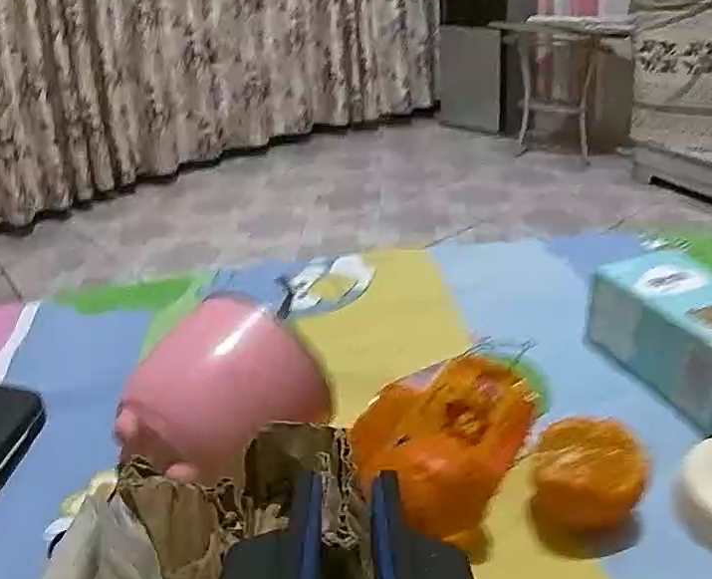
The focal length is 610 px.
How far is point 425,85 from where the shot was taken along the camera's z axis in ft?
9.65

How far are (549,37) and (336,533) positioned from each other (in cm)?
266.8

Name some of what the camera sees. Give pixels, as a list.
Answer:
- orange snack wrapper [446,438]

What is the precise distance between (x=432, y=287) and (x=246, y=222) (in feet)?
5.08

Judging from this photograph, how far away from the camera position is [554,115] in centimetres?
250.4

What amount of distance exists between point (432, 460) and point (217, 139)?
2411mm

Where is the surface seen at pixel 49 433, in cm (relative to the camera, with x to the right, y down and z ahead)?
(-16.0, 7.3, 28.7)

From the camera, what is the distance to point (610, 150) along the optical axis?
243.0 cm

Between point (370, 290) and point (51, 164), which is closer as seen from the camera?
point (370, 290)

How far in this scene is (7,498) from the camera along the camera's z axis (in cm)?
24.5

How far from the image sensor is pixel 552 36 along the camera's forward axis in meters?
2.38

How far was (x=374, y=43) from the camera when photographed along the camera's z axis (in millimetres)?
2705

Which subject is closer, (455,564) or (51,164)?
(455,564)

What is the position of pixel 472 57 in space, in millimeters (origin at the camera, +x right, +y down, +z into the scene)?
(532, -1069, 2655)

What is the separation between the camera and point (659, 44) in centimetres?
183.3

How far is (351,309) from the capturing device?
1.244 feet

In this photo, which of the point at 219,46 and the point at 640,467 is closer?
the point at 640,467

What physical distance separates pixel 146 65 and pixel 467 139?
139.2 centimetres
